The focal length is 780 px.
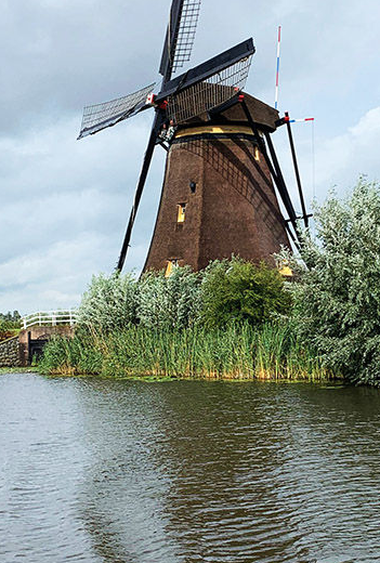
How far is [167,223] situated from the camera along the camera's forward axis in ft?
101

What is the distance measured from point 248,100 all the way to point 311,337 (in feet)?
47.6

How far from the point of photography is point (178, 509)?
687cm

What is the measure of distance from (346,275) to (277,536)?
11.9 metres

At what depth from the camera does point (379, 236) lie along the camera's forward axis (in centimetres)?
1622

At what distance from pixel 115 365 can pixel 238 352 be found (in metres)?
5.45

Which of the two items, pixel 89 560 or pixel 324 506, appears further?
pixel 324 506

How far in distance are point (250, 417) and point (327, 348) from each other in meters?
5.36

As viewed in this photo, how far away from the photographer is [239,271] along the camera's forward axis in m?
23.0

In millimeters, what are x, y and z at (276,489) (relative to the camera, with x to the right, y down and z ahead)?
(807, 1936, 7292)

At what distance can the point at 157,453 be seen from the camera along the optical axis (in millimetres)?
9625

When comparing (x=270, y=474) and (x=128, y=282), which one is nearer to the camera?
(x=270, y=474)

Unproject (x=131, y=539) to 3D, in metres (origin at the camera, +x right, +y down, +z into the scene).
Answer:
(-0.45, 1.97, 6.03)

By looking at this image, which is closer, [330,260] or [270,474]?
[270,474]

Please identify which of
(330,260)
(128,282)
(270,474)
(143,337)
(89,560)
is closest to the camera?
(89,560)

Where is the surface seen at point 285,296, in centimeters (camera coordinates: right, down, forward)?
(282, 43, 2296)

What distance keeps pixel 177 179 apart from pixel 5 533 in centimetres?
2495

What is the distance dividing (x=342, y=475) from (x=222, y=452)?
1937mm

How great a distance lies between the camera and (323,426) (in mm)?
11185

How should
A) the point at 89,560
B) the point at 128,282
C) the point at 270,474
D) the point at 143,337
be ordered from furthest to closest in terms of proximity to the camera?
the point at 128,282 → the point at 143,337 → the point at 270,474 → the point at 89,560

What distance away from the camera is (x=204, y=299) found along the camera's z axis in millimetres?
24061

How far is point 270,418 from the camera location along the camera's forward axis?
39.6 feet

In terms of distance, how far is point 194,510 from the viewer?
679 centimetres
